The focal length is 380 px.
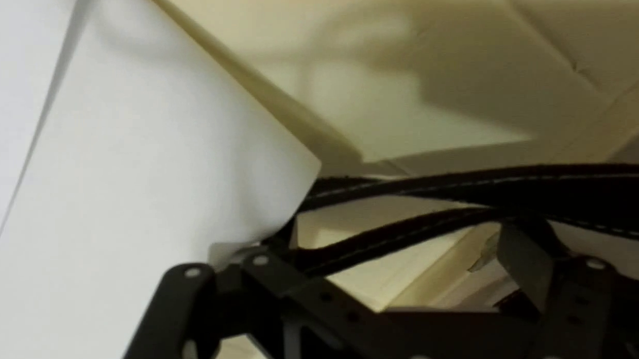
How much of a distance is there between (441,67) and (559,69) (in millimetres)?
53

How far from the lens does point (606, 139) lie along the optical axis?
0.168m

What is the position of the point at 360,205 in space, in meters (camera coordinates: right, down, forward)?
(0.022, 0.014, 0.199)

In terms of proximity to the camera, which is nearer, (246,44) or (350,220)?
(246,44)

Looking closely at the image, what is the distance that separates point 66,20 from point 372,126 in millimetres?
127

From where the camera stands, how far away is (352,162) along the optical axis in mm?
186

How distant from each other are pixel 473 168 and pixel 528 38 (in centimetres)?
6.3

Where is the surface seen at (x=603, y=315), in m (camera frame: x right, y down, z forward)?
(0.065, 0.031, 0.085)

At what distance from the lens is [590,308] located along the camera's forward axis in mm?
87

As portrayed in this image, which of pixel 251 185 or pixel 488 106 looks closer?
pixel 251 185

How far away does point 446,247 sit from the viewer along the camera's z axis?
21.7cm

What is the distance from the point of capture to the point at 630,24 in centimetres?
15.6

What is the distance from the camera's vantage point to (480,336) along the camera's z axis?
0.086m

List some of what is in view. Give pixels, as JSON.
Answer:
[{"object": "white sheet", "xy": [172, 150]}]

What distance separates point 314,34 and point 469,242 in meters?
0.136

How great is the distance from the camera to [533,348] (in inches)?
2.83

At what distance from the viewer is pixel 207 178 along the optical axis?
0.152 meters
